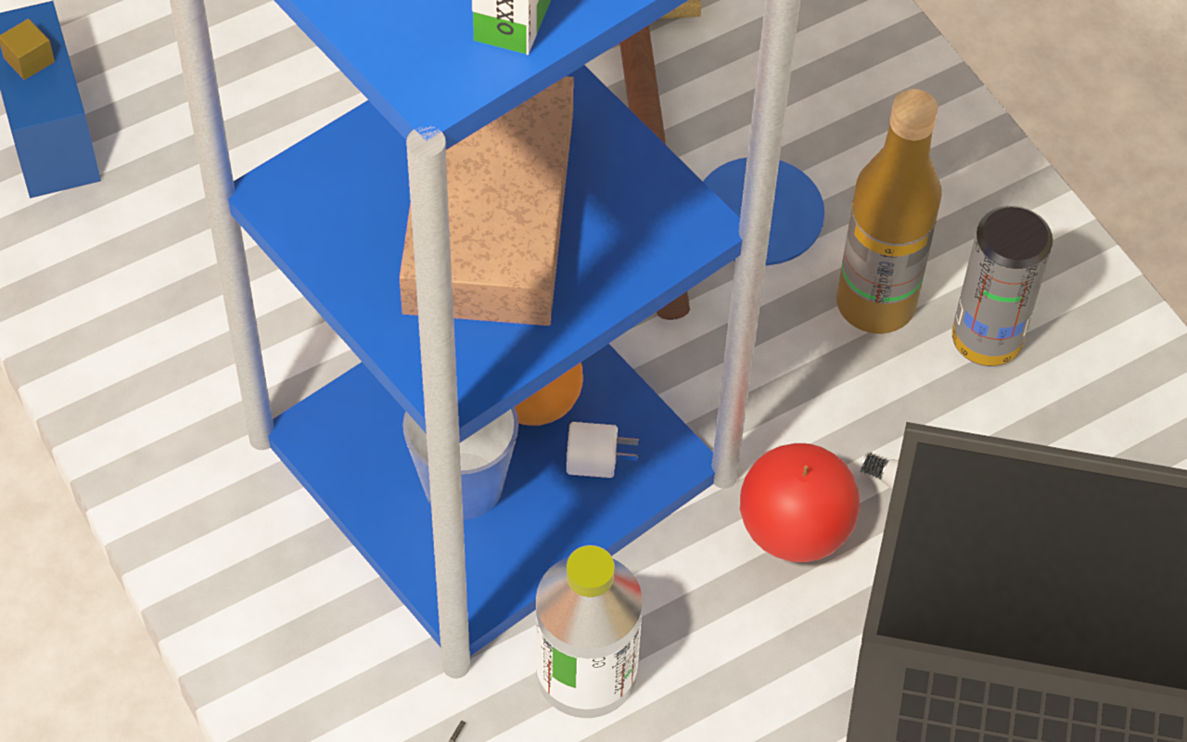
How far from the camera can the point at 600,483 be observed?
1819 millimetres

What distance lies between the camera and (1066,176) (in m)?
3.15

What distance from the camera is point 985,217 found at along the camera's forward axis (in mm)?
1805

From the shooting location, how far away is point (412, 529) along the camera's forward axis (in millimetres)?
1797

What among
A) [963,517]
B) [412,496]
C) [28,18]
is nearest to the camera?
[963,517]

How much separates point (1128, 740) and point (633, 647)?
33.8 centimetres

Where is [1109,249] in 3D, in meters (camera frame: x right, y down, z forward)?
(0.388, -0.091, 1.954)

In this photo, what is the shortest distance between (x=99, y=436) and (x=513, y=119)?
45.2cm

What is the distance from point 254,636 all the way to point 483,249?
38.5 centimetres

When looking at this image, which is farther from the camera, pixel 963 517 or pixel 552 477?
pixel 552 477

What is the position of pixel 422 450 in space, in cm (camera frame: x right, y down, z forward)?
(-11.8, 5.5, 178.9)

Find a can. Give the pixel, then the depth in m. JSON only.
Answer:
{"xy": [1001, 285], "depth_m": 1.805}

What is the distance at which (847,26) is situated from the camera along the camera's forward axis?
2065 mm

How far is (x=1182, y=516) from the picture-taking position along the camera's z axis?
163.4 cm

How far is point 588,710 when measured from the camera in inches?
68.12

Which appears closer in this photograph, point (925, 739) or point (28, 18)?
point (925, 739)

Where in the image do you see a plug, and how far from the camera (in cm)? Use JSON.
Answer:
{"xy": [595, 449], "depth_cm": 179.1}

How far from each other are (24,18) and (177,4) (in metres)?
0.55

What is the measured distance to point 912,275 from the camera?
6.080 ft
